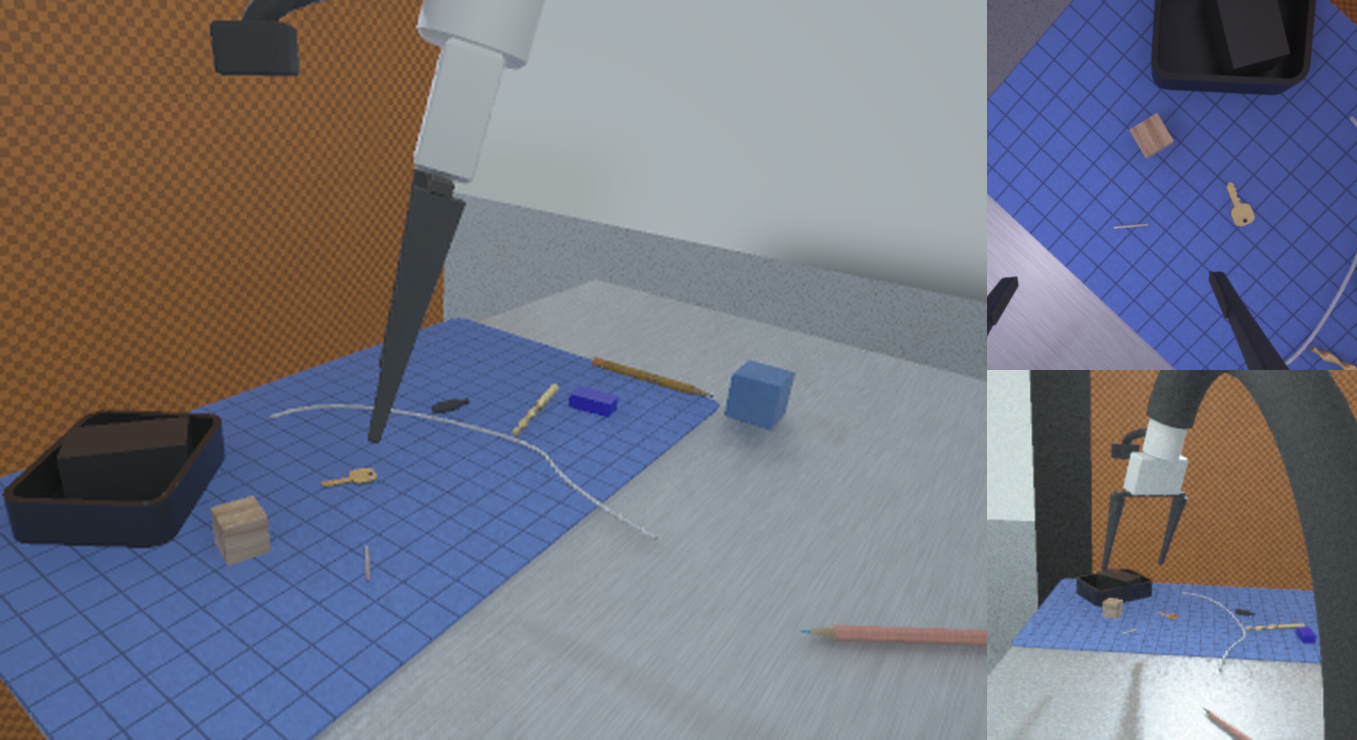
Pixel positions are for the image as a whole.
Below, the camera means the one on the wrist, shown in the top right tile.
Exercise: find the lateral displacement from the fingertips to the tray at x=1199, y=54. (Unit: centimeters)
Right 7.2 cm
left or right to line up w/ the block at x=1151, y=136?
Right
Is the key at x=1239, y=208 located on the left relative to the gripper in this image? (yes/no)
No
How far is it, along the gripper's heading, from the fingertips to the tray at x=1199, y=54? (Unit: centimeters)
14.2 cm
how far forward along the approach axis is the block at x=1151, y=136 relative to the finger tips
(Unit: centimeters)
10.5 cm
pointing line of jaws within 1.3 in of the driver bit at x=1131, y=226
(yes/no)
Yes
